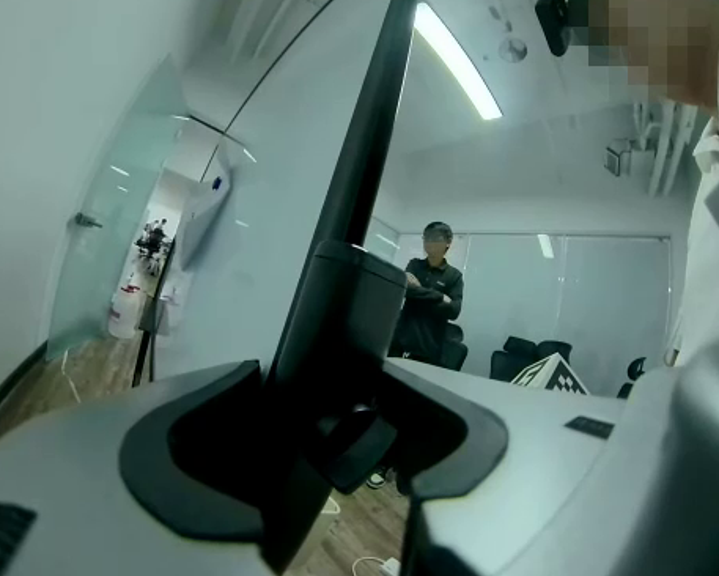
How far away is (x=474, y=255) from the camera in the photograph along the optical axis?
9.655ft

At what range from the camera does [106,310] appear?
4.569 ft

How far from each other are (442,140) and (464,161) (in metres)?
0.436

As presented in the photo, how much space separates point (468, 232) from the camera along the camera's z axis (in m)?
3.024

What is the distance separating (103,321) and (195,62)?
111.43 inches

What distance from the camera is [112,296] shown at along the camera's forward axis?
4.739 ft

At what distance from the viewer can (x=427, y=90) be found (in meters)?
2.195

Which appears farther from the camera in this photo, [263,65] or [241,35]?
[263,65]

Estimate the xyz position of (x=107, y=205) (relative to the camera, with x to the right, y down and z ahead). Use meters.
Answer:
(-1.704, -0.510, 0.993)

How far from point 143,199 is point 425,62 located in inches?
122.03

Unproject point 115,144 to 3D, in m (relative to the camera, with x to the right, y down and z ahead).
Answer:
(-1.492, -0.860, 0.811)

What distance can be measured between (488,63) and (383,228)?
8.179ft

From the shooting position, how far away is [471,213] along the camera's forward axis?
3020 mm

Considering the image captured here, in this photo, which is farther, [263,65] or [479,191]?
[479,191]

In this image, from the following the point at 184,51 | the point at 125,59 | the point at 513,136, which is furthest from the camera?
the point at 513,136

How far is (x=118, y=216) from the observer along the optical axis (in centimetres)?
117.4

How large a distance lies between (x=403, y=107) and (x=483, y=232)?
1884 mm

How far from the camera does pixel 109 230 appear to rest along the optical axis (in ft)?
3.664

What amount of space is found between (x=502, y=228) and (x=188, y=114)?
3720mm

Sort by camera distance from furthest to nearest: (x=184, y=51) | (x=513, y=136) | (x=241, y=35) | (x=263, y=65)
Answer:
(x=513, y=136), (x=263, y=65), (x=241, y=35), (x=184, y=51)

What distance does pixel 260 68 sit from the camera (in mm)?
1851

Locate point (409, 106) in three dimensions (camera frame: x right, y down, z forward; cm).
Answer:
(74.1, -224.9, 251.0)

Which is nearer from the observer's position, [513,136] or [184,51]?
[184,51]
